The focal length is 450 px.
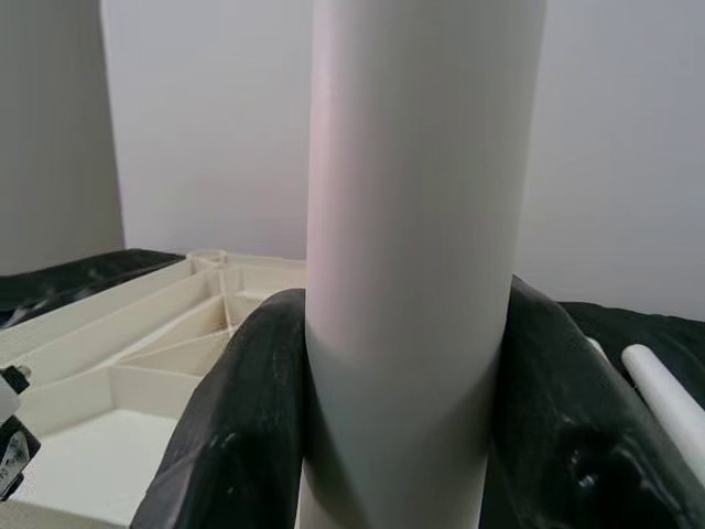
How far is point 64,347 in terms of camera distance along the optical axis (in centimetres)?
34.9

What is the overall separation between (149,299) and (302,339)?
1.353ft

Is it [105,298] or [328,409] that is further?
[105,298]

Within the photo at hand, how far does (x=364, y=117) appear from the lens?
61 millimetres

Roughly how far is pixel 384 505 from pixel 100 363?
369 mm

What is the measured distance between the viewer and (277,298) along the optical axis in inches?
3.11

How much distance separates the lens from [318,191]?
6.8cm

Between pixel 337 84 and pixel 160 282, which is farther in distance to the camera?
pixel 160 282

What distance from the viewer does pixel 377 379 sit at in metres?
0.07

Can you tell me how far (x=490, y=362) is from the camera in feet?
0.23

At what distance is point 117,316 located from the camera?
400 mm

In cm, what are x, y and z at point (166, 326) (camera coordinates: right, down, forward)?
(-18.5, 6.8, 44.4)

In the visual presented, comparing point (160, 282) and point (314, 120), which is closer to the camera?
point (314, 120)

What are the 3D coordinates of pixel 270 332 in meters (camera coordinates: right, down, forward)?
(-0.013, 0.012, 0.070)

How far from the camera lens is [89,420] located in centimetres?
29.4

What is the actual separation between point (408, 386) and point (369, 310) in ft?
0.04

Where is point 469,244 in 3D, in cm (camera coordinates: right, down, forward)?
(1.6, -0.2, 6.2)

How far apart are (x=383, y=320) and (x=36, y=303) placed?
525 millimetres

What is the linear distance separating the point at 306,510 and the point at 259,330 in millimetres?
34

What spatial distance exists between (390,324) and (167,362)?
1.055 ft

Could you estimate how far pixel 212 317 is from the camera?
44.8 cm
